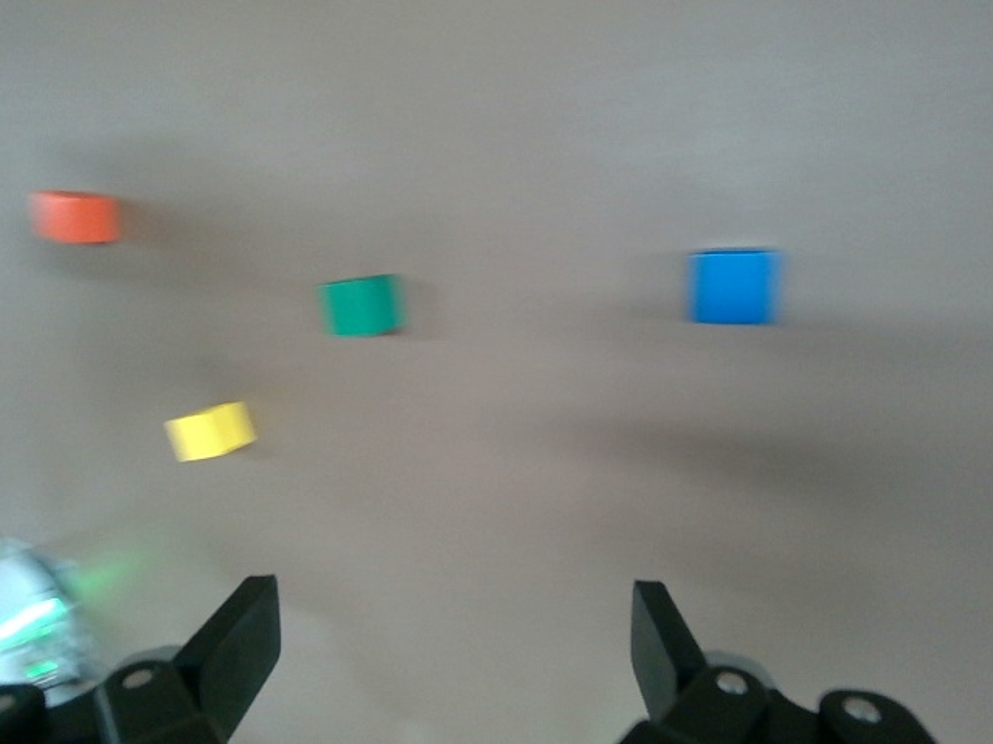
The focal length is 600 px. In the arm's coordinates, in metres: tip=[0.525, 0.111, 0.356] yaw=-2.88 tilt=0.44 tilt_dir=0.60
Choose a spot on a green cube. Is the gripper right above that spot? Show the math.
Green cube: pixel (363, 306)
Spot straight below the gripper: (664, 342)
Gap right in the image: about -0.252 m
Gap up in the image: about 0.024 m
Image right, in the arm's axes = (cos(yaw), sin(yaw)) = (cos(-2.88), sin(-2.88)) = (-0.966, -0.259)
Image up, in the arm's axes = (-sin(yaw), cos(yaw)) = (0.259, -0.966)
Move = gap right * image right + gap up * image up = -0.252 * (-0.966, -0.259) + 0.024 * (0.259, -0.966) = (0.250, 0.042) m
New position = tip + move = (0.525, 0.111) + (0.250, 0.042) = (0.775, 0.153) m
Length of the move = sqrt(0.250^2 + 0.042^2) = 0.254 m
Lined up (within 0.02 m)? 0.254 >= 0.02, so no
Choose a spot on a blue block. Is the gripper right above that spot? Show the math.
Blue block: pixel (733, 282)
Spot straight below the gripper: (664, 342)
Gap right in the image: about 0.050 m
Gap up in the image: about 0.054 m
Image right, in the arm's axes = (cos(yaw), sin(yaw)) = (cos(-2.88), sin(-2.88)) = (-0.966, -0.259)
Image up, in the arm's axes = (-sin(yaw), cos(yaw)) = (0.259, -0.966)
Move = gap right * image right + gap up * image up = 0.050 * (-0.966, -0.259) + 0.054 * (0.259, -0.966) = (-0.034, -0.065) m
New position = tip + move = (0.525, 0.111) + (-0.034, -0.065) = (0.491, 0.046) m
Length of the move = sqrt((-0.034)^2 + (-0.065)^2) = 0.073 m
Lined up (within 0.02 m)? 0.073 >= 0.02, so no
